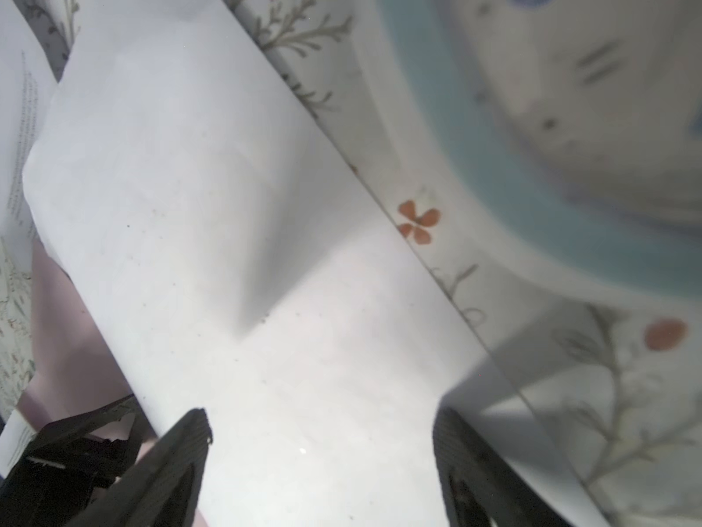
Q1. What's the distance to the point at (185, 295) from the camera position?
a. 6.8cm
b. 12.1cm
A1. b

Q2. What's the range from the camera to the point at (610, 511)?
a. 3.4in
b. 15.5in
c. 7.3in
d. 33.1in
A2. a

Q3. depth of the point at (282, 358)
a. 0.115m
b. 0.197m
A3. a

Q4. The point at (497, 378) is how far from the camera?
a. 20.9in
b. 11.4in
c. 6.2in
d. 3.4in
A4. d

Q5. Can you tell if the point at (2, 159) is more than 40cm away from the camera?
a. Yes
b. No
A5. b

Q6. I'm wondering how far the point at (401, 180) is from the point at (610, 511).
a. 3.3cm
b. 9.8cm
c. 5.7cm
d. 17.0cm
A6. b

